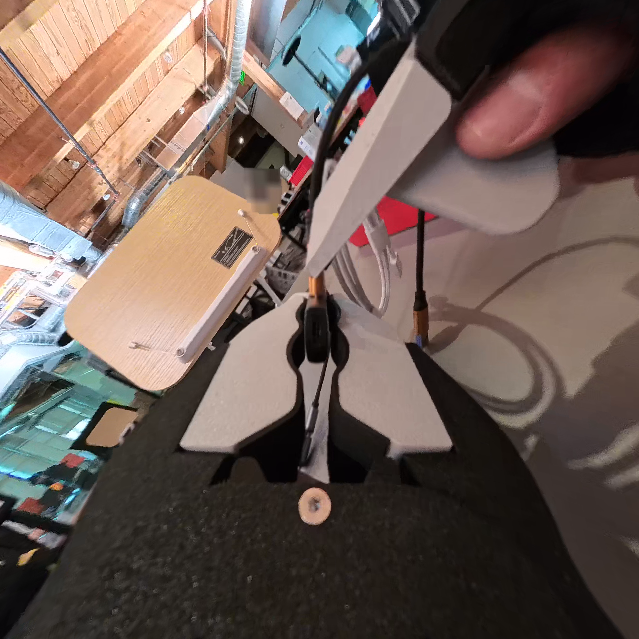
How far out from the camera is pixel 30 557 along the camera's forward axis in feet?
2.844

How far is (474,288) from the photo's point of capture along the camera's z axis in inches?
7.67

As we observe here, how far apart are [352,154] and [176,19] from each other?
5.423m

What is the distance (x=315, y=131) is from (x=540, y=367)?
3.001 meters

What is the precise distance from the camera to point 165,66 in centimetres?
433.1

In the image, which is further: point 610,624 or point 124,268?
point 124,268

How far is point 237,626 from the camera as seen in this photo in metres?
0.037

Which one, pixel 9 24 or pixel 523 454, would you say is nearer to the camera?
pixel 523 454

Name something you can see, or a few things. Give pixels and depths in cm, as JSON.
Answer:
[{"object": "gold-collared usb-c plug", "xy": [316, 285], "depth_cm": 11.2}, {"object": "small black hub", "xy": [316, 331], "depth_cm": 10.1}]

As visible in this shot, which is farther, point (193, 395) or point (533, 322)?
point (533, 322)

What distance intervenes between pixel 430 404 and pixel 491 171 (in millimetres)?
67

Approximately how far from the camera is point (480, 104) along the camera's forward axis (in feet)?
0.207

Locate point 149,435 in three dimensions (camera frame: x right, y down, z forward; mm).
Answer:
(-41, 28, 65)

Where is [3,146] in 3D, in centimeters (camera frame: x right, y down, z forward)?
(-342.0, -187.3, 289.9)

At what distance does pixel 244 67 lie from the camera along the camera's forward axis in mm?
4940

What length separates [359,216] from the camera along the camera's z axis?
0.272 ft

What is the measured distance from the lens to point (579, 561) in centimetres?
8.9

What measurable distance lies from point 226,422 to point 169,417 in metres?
0.015
